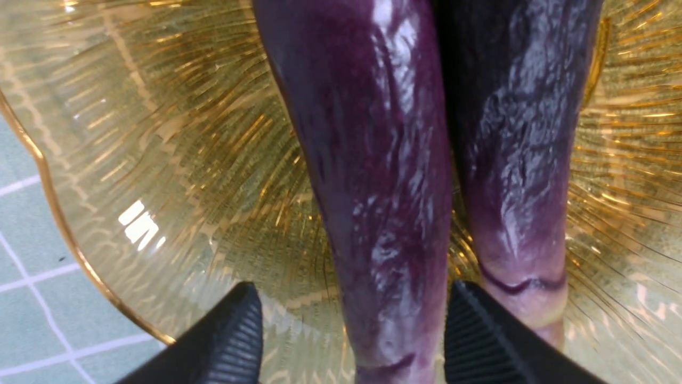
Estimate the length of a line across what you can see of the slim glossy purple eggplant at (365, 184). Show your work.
Real span ≈ 3.6 cm
Opposite edges: (316, 198), (451, 161)
Span in the image = sqrt((451 - 316)^2 + (198 - 161)^2) = 140 px
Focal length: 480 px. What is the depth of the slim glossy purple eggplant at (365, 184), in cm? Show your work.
Distance from the camera = focal length * real span / span in the image = 480 * 3.6 / 140 = 12.3 cm
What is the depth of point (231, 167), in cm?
17.2
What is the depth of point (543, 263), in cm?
13.3
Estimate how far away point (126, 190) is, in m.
0.161
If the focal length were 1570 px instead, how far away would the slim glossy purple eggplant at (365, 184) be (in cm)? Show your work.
Distance from the camera = focal length * real span / span in the image = 1570 * 3.6 / 140 = 40.4 cm
